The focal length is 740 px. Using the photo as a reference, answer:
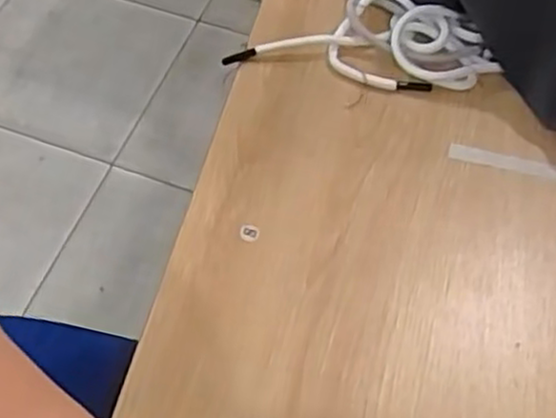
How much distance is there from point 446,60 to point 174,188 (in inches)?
36.03

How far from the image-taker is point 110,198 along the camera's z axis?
1.374m

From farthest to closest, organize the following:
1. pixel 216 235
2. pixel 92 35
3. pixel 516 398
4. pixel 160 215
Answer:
pixel 92 35 > pixel 160 215 > pixel 216 235 > pixel 516 398

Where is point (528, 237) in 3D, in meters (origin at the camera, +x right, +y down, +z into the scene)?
(0.145, 0.016, 0.437)

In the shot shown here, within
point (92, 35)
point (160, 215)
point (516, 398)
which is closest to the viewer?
point (516, 398)

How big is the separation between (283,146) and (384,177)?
0.066m

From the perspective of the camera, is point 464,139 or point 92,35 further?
point 92,35

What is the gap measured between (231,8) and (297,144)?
1200 mm

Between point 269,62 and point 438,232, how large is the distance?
161mm

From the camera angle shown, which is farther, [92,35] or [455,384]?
[92,35]

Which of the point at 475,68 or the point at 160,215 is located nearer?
the point at 475,68

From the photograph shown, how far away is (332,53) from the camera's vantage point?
0.498 metres

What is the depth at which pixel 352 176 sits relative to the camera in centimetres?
45.1

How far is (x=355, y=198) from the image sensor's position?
17.42 inches

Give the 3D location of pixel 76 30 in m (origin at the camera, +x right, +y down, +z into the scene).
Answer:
(-0.422, -0.375, 1.547)

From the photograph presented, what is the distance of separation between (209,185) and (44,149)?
1.037m

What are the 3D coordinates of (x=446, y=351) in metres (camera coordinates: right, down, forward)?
(0.089, 0.075, 0.396)

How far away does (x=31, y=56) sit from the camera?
1489 mm

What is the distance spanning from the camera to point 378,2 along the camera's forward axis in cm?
50.9

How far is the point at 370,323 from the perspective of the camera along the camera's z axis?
40.3 cm

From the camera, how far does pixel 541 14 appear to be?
1.527 feet

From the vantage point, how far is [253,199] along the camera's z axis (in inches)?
17.34

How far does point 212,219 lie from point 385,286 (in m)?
0.106
